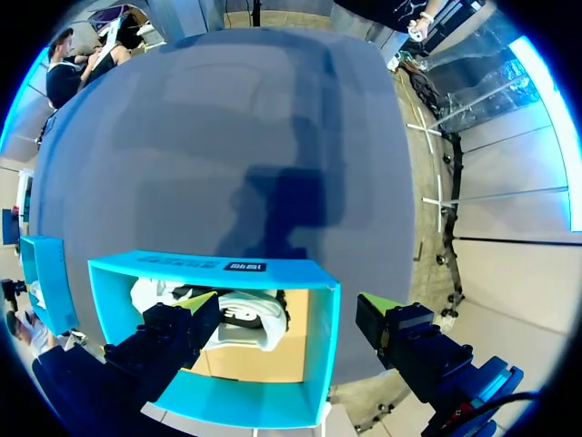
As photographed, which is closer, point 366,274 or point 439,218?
point 366,274

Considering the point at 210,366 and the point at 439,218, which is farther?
the point at 439,218

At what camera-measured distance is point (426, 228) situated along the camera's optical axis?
3.910 ft

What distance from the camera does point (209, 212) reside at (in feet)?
1.063

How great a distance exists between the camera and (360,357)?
34.7 centimetres

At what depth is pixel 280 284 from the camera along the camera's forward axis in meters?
0.193

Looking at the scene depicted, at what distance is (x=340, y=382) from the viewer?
1.123 ft

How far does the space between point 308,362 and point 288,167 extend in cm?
37.3

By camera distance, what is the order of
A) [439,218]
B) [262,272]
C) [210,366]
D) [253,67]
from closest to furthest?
[262,272], [210,366], [253,67], [439,218]

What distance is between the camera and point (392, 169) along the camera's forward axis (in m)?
0.358

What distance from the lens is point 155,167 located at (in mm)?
314

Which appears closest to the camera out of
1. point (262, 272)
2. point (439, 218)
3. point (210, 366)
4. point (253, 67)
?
point (262, 272)

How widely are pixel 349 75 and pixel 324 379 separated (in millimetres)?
613

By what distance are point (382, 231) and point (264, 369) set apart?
1.245 feet

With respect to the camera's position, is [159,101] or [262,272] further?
[159,101]

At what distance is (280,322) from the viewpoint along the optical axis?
24.5 centimetres

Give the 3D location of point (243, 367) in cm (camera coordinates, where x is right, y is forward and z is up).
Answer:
(-9.9, 31.6, -30.8)

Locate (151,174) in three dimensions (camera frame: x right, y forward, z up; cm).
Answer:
(-28.5, 31.3, 9.9)

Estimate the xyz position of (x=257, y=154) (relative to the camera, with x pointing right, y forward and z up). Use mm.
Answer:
(-58, 334, 124)

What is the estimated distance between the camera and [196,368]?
0.305m

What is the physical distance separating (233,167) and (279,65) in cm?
28.1

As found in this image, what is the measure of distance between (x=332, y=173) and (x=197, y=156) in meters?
0.259

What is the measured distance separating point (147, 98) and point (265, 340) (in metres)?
0.589
